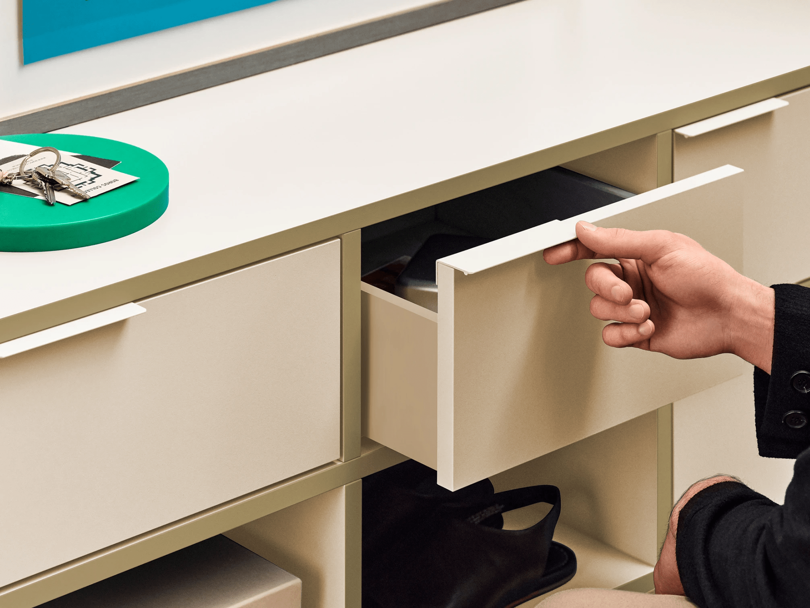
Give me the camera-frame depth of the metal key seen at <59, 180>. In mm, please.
It's about 1758 mm away.
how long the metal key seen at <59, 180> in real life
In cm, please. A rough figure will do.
Roughly 6 cm at its longest.
